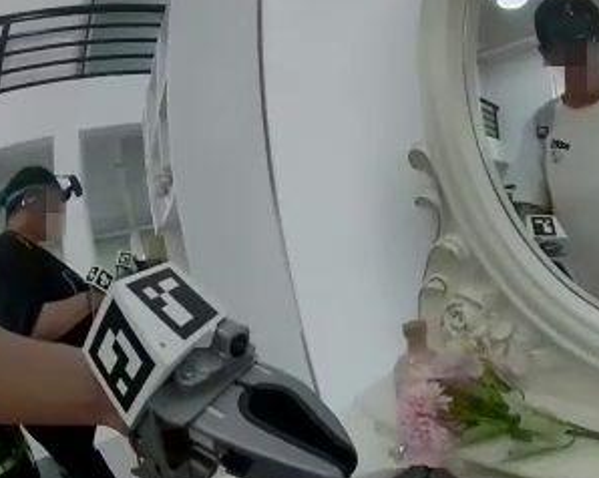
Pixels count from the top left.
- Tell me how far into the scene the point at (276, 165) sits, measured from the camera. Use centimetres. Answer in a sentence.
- The distance between the lens and the point at (276, 165) is 88.4 cm.
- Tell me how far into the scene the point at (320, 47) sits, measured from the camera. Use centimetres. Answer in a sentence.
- The distance between the lens and the point at (320, 47) is 61.9 cm.
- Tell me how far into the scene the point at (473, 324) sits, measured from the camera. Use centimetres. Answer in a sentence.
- The distance between the lens and the point at (473, 324) is 31.2 cm.
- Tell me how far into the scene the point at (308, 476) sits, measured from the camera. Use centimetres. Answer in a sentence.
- The distance between the lens and the point at (308, 476) is 15.1 cm.
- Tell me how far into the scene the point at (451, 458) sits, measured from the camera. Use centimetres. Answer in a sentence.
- The distance between the lens and the point at (451, 458) is 24.4 cm.
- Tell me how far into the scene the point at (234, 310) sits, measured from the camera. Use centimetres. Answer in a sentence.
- The distance between the lens and the point at (234, 310) is 82.6 cm.
